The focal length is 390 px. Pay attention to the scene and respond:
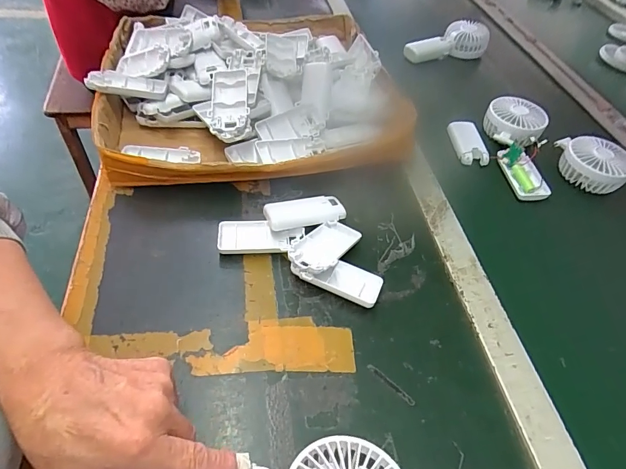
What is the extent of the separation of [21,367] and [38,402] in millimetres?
26

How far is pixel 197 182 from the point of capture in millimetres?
486

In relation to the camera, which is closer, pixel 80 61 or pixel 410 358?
pixel 410 358

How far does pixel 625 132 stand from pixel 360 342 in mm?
631

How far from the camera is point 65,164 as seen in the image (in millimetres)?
1376

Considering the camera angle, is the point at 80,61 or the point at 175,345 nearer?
the point at 175,345

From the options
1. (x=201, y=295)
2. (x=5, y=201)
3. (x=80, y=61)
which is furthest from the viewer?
(x=80, y=61)

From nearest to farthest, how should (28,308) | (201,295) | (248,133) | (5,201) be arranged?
(28,308)
(5,201)
(201,295)
(248,133)

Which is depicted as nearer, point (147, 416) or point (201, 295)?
point (147, 416)

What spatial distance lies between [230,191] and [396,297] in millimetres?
242

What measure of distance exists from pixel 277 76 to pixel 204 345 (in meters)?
0.377

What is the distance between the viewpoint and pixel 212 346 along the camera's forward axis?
365mm

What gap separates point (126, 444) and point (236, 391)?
0.429 feet

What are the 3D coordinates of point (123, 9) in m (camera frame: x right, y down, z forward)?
(-0.322, -0.384, 0.668)

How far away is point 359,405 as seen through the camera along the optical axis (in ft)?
1.136

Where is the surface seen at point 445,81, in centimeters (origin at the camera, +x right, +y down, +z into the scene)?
(27.7, -31.9, 81.9)

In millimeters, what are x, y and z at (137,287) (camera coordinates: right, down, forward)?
(-177, 53, 397)

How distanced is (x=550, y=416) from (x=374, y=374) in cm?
15.5

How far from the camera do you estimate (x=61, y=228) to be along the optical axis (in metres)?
1.271

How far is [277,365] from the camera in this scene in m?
0.360

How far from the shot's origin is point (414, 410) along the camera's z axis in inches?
13.71

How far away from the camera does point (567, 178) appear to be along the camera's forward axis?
1.834 feet

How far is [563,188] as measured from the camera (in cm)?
55.0
